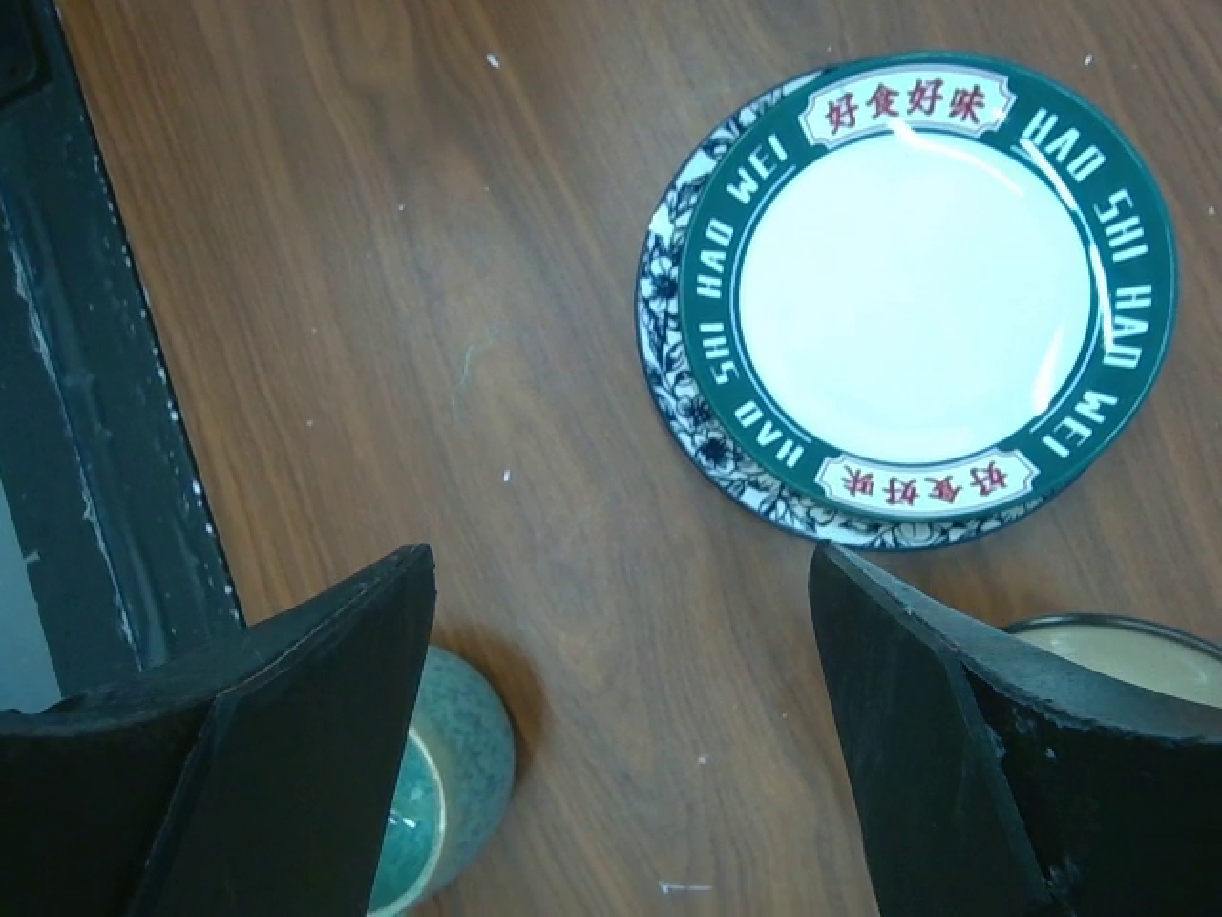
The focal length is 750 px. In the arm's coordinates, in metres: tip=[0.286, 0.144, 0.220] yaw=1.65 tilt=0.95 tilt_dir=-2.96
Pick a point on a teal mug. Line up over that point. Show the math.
Teal mug: at (455, 772)
Where the gripper would land: (689, 534)
Offset right in the picture ≈ -0.086 m
Offset up in the picture ≈ -0.090 m
Picture right, in the arm's axes = (cos(yaw), sin(yaw)) = (cos(1.65), sin(1.65)) = (-0.079, 0.997)
Picture up, in the arm's axes = (-sin(yaw), cos(yaw)) = (-0.997, -0.079)
Move = offset right × picture right + offset up × picture up = -0.086 × (-0.079, 0.997) + (-0.090) × (-0.997, -0.079) = (0.097, -0.079) m
Goal = tip + move = (0.286, 0.144) + (0.097, -0.079) = (0.383, 0.065) m
Length of the move = √(0.097² + (-0.079)²) = 0.125 m
Lined up before moving (within 0.02 m)? 0.125 ≥ 0.02, so no
